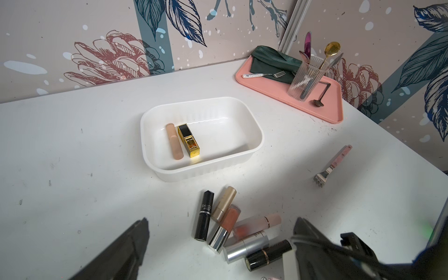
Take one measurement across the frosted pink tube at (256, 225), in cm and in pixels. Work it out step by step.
True span: about 9.5 cm
Opposite edges: (233, 235), (280, 216)
Span in the image = sqrt((280 - 233)^2 + (235 - 216)^2) = 51 px
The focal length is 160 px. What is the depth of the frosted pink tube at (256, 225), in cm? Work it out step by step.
Distance from the camera = focal length * true span / span in the image = 160 * 9.5 / 51 = 29.8 cm
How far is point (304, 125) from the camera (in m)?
0.479
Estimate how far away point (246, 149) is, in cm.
39.0
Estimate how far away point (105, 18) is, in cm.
40.8
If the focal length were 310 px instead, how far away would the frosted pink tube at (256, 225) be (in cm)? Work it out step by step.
Distance from the camera = focal length * true span / span in the image = 310 * 9.5 / 51 = 57.7 cm
